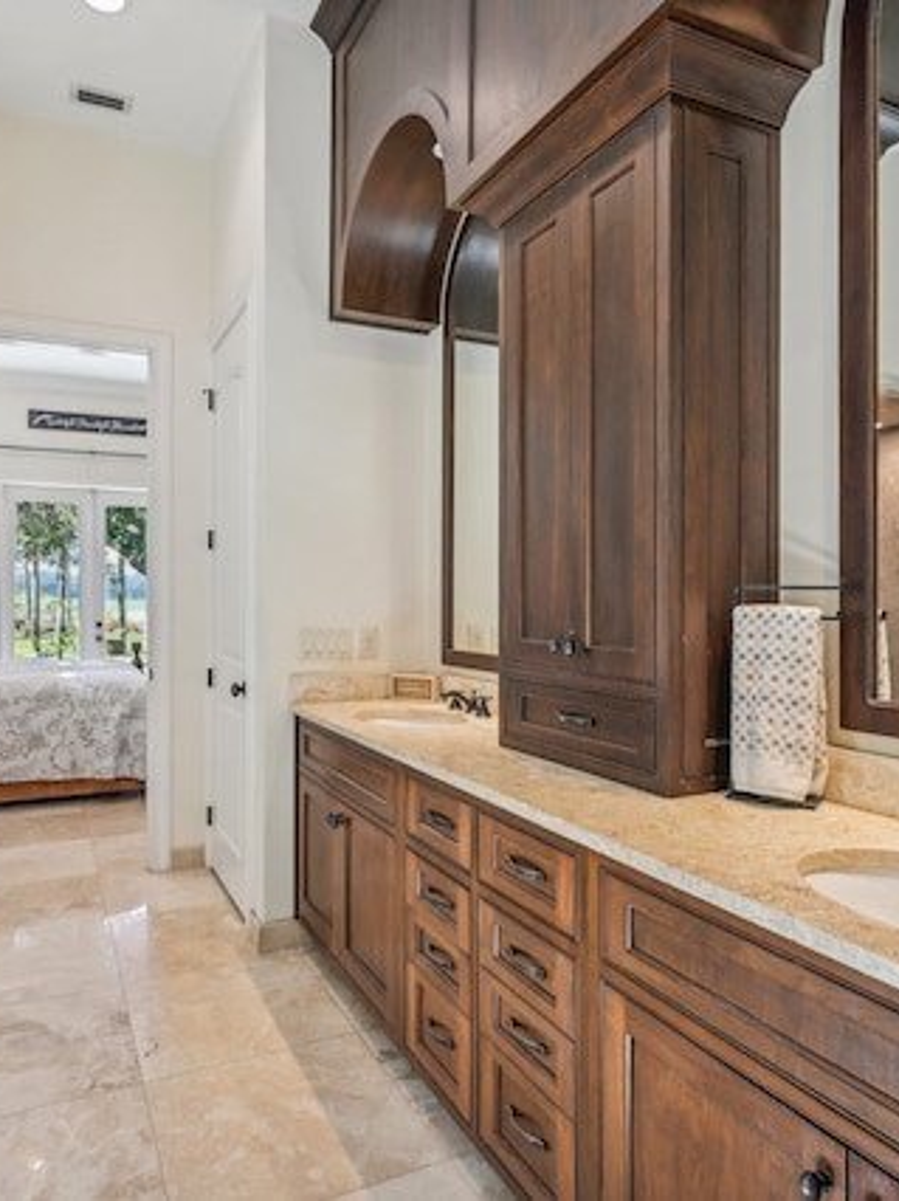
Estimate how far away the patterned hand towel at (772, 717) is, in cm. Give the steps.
Opposite edges: (778, 604), (777, 803)
Physical size ≈ 35.9 cm
Apparent size = √((778 − 777)² + (803 − 604)²) = 199 px
Focal length ≈ 850 px
Distance from the camera = focal length × physical size / apparent size = 850 × 35.9 / 199 = 153.3 cm
